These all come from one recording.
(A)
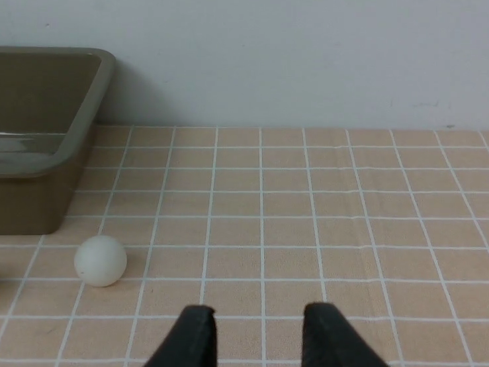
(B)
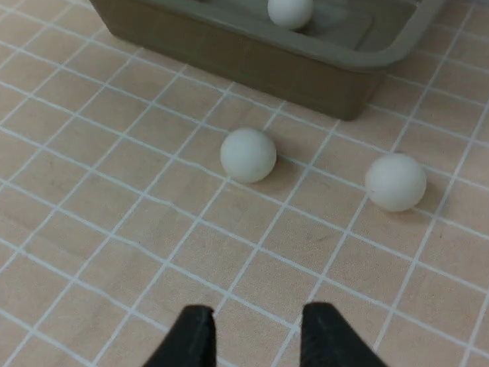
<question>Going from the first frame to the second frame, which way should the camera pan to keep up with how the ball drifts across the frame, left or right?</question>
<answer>right</answer>
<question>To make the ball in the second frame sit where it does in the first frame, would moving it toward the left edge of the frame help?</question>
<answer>yes</answer>
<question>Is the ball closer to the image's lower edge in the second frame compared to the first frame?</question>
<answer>no</answer>
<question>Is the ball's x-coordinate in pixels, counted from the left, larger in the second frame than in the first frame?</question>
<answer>yes</answer>
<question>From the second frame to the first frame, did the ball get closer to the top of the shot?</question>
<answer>no</answer>
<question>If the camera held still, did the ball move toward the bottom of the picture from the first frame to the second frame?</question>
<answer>no</answer>
